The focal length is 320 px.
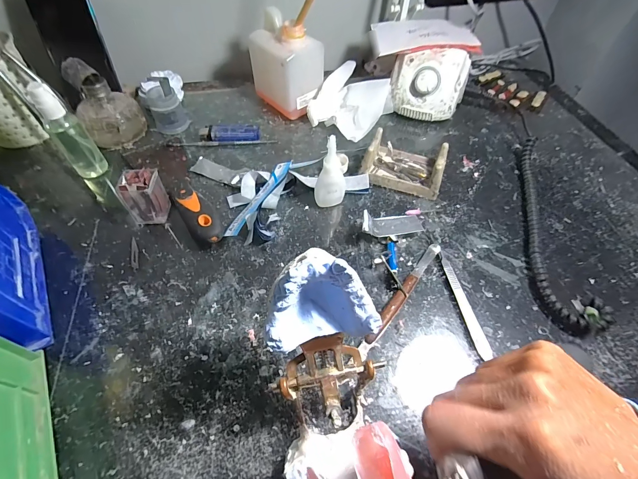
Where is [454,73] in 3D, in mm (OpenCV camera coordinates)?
(187, -229, 437)

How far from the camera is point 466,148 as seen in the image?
44.1 centimetres

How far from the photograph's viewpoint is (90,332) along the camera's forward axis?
0.926 ft

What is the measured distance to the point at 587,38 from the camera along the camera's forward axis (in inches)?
20.76

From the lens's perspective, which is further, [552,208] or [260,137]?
[260,137]

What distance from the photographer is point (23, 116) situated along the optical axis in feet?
1.31

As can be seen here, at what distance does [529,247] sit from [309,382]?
0.28 m

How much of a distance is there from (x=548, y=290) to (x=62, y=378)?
43.5 cm

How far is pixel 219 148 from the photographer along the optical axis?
43.2 cm

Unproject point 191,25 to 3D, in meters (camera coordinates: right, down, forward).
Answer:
(-0.212, -0.356, 0.527)

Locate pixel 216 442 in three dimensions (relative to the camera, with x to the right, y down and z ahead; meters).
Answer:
(-0.077, 0.152, 0.238)

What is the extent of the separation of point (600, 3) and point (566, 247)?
1.464 feet

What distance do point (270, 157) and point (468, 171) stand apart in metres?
0.26

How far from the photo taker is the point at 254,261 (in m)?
0.33

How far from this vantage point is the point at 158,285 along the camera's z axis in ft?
1.02

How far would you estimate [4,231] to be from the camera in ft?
0.97

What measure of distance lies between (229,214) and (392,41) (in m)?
0.34

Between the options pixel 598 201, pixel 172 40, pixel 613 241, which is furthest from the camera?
pixel 172 40

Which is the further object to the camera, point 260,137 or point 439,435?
point 260,137

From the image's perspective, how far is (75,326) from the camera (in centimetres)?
28.6

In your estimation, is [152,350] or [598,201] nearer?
[152,350]

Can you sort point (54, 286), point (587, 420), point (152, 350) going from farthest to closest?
point (54, 286), point (152, 350), point (587, 420)

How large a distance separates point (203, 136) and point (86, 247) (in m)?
0.20
